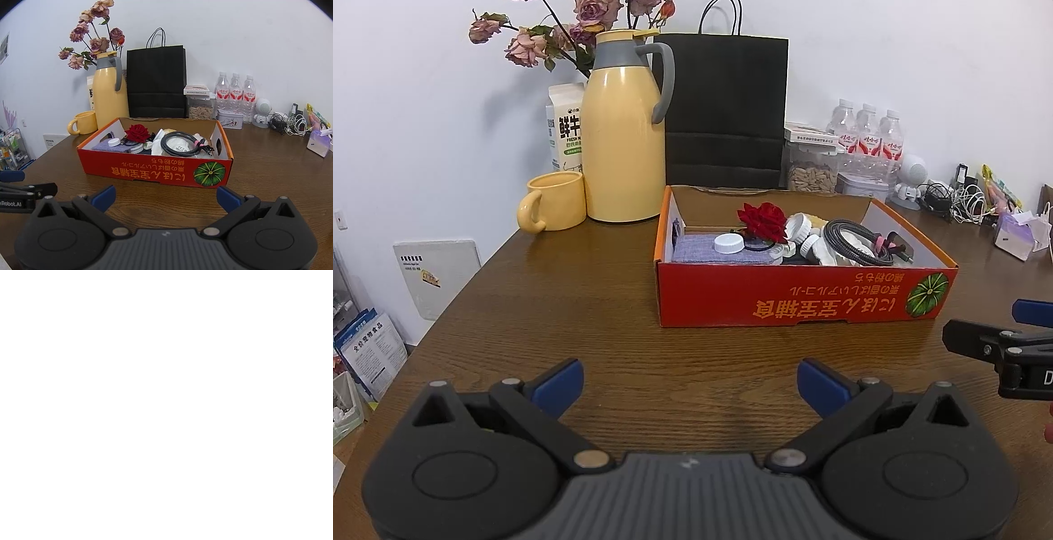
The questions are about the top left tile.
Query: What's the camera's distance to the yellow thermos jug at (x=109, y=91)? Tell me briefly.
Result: The depth of the yellow thermos jug at (x=109, y=91) is 513 millimetres.
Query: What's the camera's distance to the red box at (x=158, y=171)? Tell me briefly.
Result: The depth of the red box at (x=158, y=171) is 296 millimetres.
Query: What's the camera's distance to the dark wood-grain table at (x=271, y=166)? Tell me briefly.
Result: The depth of the dark wood-grain table at (x=271, y=166) is 352 millimetres.
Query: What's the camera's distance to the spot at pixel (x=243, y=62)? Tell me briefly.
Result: The depth of the spot at pixel (x=243, y=62) is 568 millimetres.
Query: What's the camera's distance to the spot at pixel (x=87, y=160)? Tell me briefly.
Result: The depth of the spot at pixel (x=87, y=160) is 320 millimetres.
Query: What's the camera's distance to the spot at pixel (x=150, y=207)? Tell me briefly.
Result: The depth of the spot at pixel (x=150, y=207) is 261 millimetres.
